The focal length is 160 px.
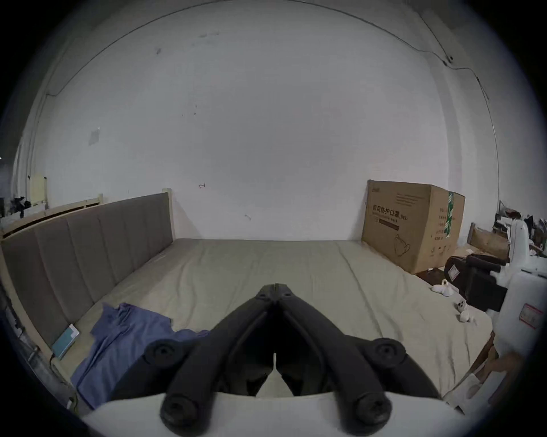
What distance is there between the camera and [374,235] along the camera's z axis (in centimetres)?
105.3

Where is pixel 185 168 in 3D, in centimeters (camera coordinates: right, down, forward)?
(-63.5, -36.1, 101.5)

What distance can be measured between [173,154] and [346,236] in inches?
57.89

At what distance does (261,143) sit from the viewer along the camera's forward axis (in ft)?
3.324

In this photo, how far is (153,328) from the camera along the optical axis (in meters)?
0.327

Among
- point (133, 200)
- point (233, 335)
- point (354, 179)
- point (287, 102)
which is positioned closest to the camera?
point (233, 335)

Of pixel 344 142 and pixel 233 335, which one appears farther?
pixel 344 142

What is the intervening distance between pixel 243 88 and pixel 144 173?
0.992 meters

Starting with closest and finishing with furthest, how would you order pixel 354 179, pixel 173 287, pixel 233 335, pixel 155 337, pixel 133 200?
pixel 233 335
pixel 155 337
pixel 173 287
pixel 133 200
pixel 354 179

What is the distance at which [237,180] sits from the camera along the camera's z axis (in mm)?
1063

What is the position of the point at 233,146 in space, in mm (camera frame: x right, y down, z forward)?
(-273, -492, 1006)

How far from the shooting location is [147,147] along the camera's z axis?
942mm

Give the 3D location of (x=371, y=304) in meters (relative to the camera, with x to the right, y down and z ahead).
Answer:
(0.369, 0.322, 0.483)

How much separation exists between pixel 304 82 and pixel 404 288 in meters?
1.437

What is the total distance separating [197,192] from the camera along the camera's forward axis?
106.1 centimetres

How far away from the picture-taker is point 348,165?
108.0 centimetres

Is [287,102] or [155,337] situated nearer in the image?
[155,337]

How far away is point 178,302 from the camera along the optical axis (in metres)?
0.471

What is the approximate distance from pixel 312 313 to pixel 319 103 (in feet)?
4.242

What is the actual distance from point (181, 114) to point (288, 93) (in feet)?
2.622

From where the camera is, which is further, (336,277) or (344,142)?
(344,142)

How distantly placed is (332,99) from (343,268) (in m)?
1.176

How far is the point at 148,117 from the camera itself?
2.885ft
